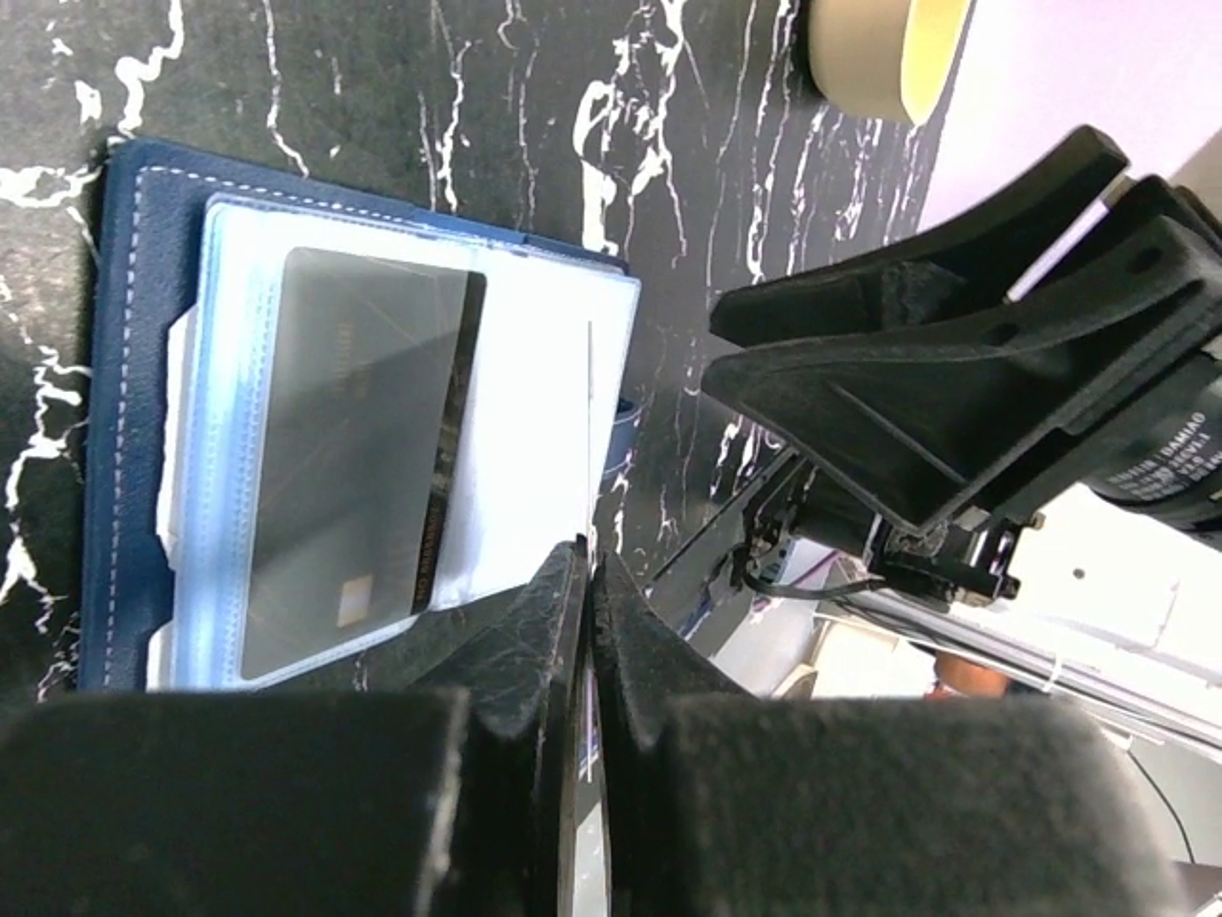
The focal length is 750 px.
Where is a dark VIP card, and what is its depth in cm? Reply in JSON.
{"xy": [375, 335], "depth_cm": 15.0}
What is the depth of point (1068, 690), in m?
0.761
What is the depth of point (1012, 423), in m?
0.198
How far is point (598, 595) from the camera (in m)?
0.114
